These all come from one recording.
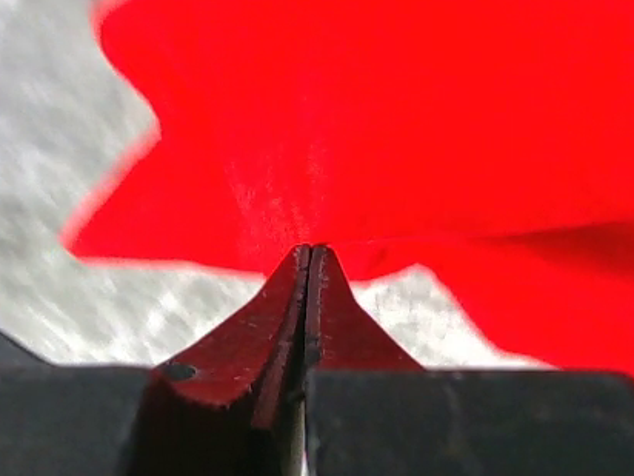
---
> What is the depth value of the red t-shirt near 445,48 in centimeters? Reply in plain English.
20.3 cm or so.
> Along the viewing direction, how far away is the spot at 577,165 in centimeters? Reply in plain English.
It's 19.8 cm away.
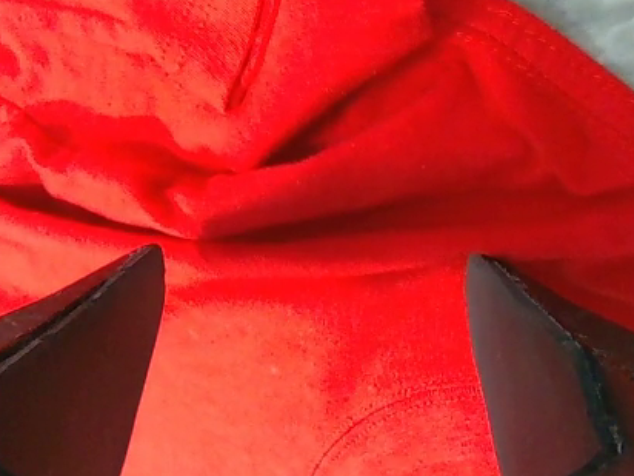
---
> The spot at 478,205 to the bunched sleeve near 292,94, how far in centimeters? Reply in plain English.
Estimated: 4.9 cm.
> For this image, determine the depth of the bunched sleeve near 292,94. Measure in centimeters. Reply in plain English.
Estimated at 13.0 cm.
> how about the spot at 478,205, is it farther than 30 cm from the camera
Nope.
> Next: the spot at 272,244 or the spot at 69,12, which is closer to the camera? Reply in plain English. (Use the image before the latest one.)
The spot at 272,244 sits closer.
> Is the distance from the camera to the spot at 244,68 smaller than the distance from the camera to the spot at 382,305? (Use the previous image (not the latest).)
Yep.
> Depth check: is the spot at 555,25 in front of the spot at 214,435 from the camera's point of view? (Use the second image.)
Yep.
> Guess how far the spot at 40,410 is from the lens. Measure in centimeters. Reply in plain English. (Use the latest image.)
Approximately 9.1 cm.
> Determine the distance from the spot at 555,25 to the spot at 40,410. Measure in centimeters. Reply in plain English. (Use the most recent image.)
I'd say 11.2 cm.
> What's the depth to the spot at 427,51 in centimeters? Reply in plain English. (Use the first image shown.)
Roughly 20.6 cm.
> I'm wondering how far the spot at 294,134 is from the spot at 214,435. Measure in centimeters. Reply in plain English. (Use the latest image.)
Roughly 13.7 cm in a straight line.
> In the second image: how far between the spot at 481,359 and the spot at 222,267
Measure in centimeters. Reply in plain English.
They're about 7.1 cm apart.
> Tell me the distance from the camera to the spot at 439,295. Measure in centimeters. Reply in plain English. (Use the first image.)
The depth is 26.6 cm.
